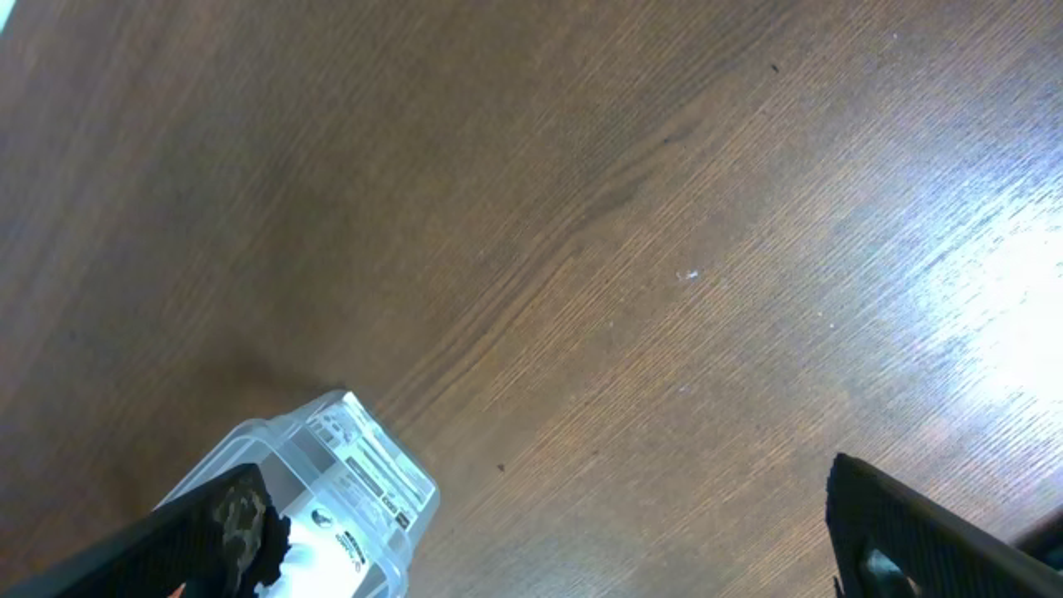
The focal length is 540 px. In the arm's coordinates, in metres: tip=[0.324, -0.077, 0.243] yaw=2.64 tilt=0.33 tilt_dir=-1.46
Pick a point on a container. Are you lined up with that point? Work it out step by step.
Container: pixel (352, 489)
Going straight down, the gripper lands at: (605, 289)
Offset right in the image ≈ -0.140 m
Offset up in the image ≈ -0.115 m
Image right, in the arm's axes = (cos(yaw), sin(yaw)) = (cos(2.64), sin(2.64)) = (-0.877, 0.481)
Image up, in the arm's axes = (-sin(yaw), cos(yaw)) = (-0.481, -0.877)
Move = offset right * image right + offset up * image up = -0.140 * (-0.877, 0.481) + (-0.115) * (-0.481, -0.877) = (0.178, 0.034) m
New position = tip + move = (0.324, -0.077) + (0.178, 0.034) = (0.502, -0.043) m
Distance to move = sqrt(0.178^2 + 0.034^2) = 0.181 m
Lined up (within 0.02 m)? 0.181 >= 0.02, so no
